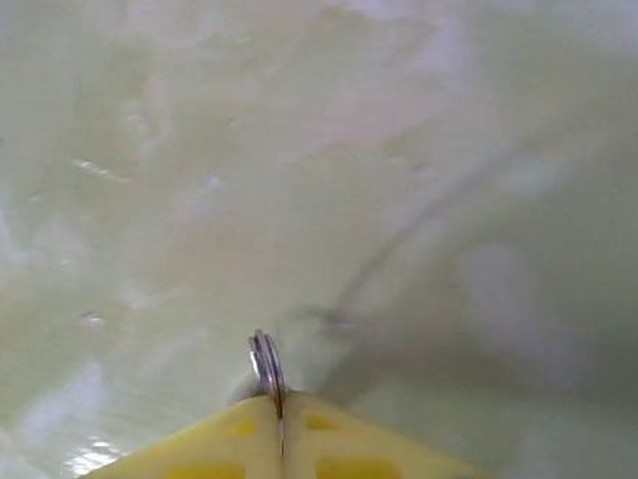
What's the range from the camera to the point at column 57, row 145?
~4.9 inches

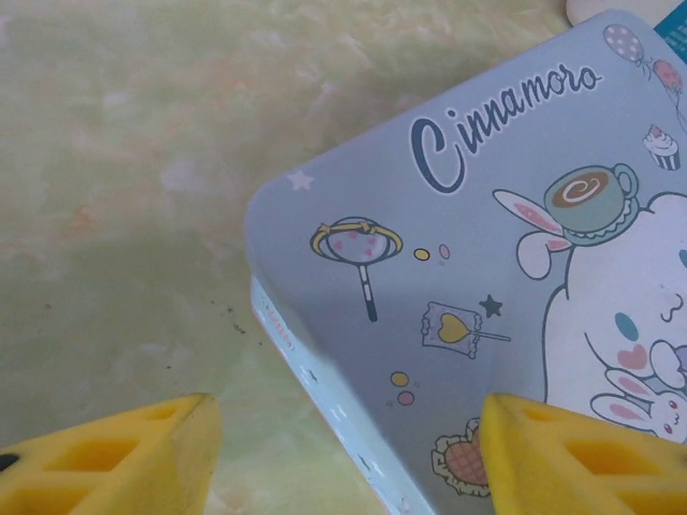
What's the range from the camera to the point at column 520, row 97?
~5.0 inches

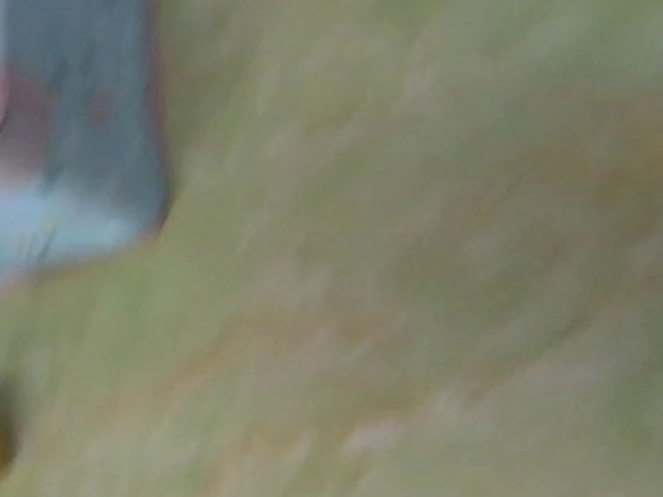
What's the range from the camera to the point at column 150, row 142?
~10.3 inches

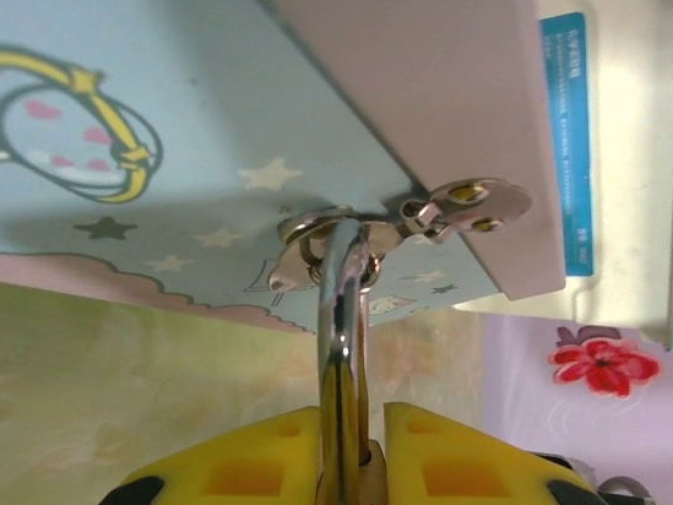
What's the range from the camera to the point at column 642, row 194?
~11.5 inches

